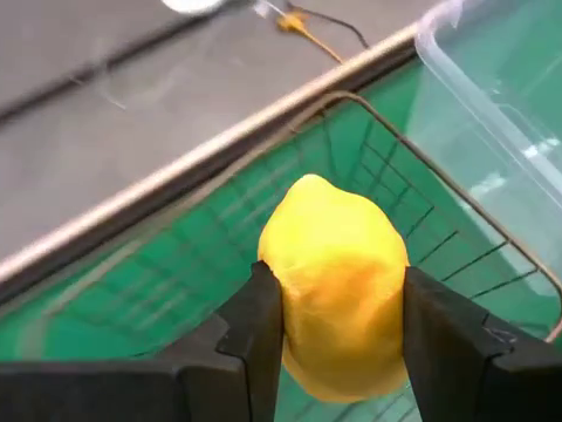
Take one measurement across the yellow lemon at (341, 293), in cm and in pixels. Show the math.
Physical size ≈ 6.5 cm
Opposite edges: (314, 174), (366, 398)
Size in the image = √((366 - 314)² + (398 - 174)²) = 230 px
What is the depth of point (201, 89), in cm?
145.3
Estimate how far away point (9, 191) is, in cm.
135.4
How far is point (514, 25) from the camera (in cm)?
36.1
